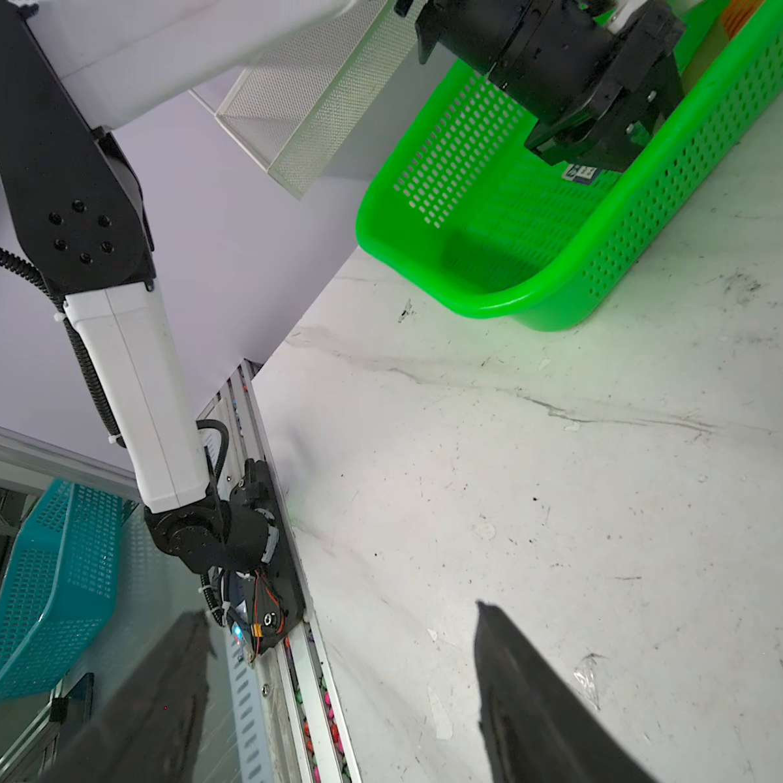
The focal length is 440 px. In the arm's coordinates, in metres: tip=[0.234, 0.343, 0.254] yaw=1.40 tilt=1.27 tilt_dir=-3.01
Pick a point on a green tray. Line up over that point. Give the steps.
Green tray: at (518, 243)
Spot straight below the gripper: (638, 701)
Gap right in the image ≈ 0.034 m (as if seen from straight overhead; perspective puts the point's pixel left of the landing spot)
Gap up in the image ≈ 0.329 m
Image right, in the arm's axes = (cos(yaw), sin(yaw)) = (cos(1.40), sin(1.40)) = (0.170, 0.985)
Image up, in the arm's axes = (-sin(yaw), cos(yaw)) = (-0.985, 0.170)
Move = gap right × image right + gap up × image up = 0.034 × (0.170, 0.985) + 0.329 × (-0.985, 0.170) = (-0.318, 0.089) m
Target = tip + move = (0.234, 0.343) + (-0.318, 0.089) = (-0.084, 0.432) m
Distance to move = √((-0.318)² + 0.089²) = 0.330 m
Already lined up (within 0.02 m)? 0.330 ≥ 0.02, so no
